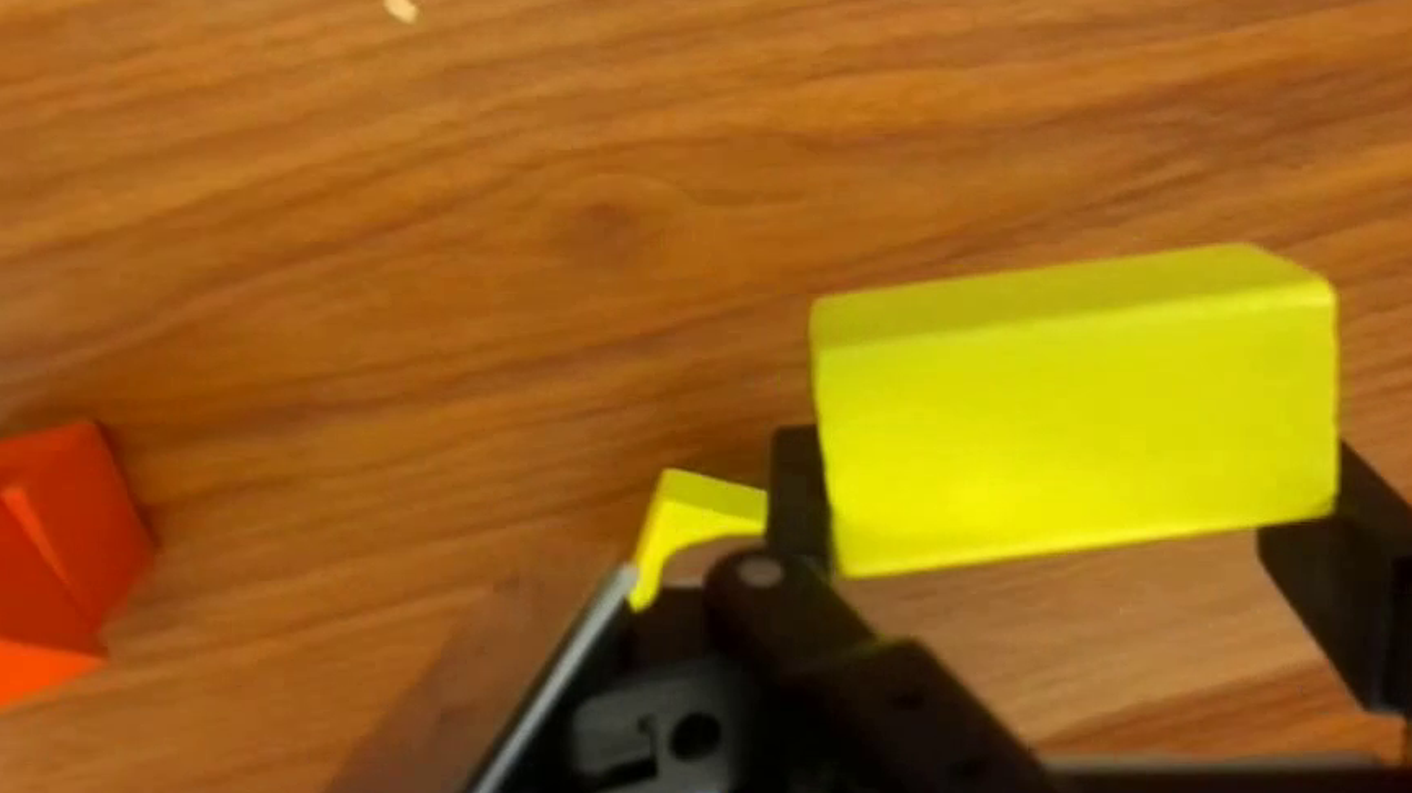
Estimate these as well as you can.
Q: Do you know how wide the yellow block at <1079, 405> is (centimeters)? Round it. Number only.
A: 3
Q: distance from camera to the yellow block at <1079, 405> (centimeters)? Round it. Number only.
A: 14
